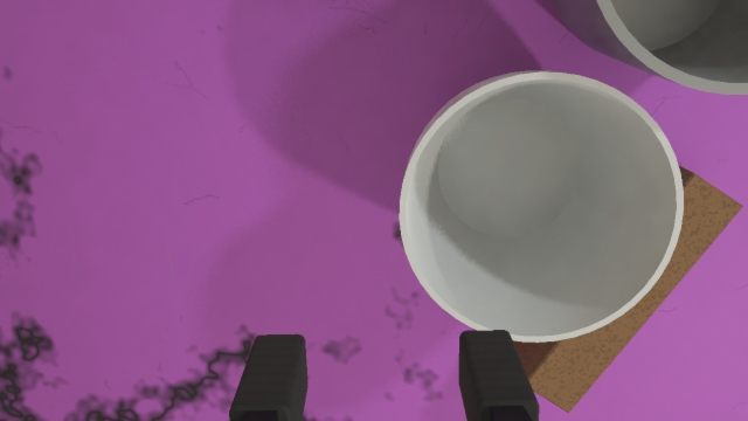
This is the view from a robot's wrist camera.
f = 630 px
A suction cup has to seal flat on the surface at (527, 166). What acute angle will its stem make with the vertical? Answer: around 0 degrees
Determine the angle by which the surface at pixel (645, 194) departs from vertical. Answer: around 4 degrees
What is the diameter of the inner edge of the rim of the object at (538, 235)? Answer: around 91 millimetres
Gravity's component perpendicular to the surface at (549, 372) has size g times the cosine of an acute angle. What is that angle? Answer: around 0 degrees
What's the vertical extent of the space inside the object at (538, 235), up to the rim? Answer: around 82 millimetres
